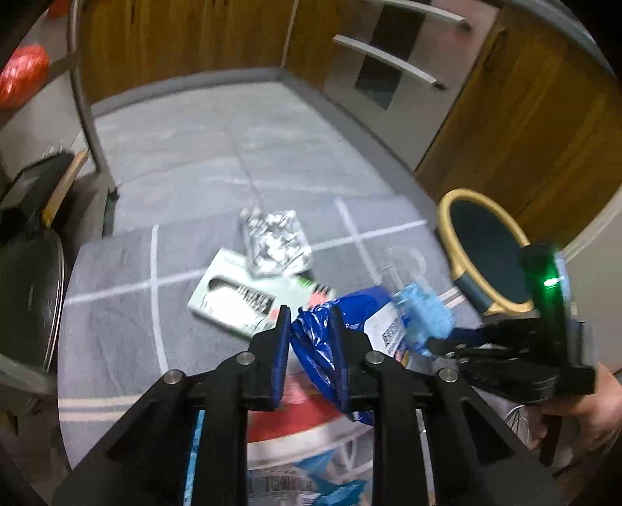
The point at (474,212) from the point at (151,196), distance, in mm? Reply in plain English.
Straight-line distance, the point at (474,212) to the point at (151,196): 810mm.

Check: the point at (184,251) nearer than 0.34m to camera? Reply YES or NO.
YES

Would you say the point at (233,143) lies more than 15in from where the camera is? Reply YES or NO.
YES

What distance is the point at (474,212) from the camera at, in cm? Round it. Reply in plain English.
Measured from the camera, the point at (474,212) is 41cm away.

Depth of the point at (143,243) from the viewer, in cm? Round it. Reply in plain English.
The z-distance from the camera to the point at (143,243) is 24cm.

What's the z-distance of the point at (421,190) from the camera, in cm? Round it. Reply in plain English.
In this image, the depth of the point at (421,190) is roughly 65cm.

